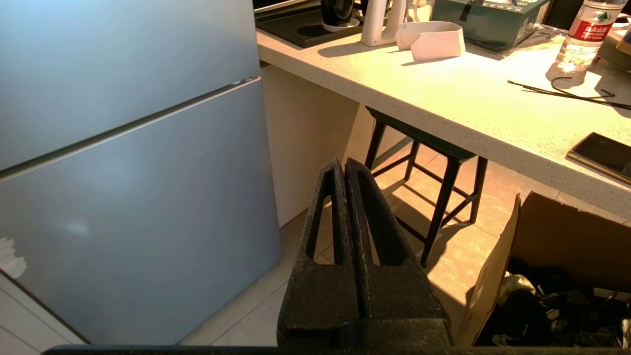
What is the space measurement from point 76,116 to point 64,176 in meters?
0.11

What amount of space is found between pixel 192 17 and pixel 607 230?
126.3cm

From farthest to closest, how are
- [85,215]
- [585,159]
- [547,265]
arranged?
[547,265]
[85,215]
[585,159]

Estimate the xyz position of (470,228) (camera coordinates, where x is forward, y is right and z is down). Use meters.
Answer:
(1.385, 0.677, 0.224)

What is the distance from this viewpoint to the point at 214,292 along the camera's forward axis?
3.348 feet

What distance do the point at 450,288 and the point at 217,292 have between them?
839 millimetres

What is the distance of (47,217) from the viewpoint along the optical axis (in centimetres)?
55.7

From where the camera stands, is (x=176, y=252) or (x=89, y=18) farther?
(x=176, y=252)

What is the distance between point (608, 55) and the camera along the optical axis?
2.066 feet

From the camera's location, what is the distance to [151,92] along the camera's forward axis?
587 mm

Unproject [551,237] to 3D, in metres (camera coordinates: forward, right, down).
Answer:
(1.057, 0.795, 0.202)

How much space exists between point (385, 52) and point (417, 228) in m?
0.90

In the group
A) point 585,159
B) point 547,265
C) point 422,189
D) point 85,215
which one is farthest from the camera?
point 422,189

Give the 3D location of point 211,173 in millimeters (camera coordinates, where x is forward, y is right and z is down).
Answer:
(777, -256, -11)

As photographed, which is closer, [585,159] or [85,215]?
[585,159]

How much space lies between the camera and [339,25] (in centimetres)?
80.4

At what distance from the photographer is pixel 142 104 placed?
1.919 feet

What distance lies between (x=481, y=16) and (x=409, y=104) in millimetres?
349

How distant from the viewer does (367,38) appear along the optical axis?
2.444 feet

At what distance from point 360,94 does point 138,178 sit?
18.86 inches

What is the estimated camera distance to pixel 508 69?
0.65 metres

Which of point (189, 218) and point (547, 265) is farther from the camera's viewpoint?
point (547, 265)

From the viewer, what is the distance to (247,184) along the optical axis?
88.5 cm
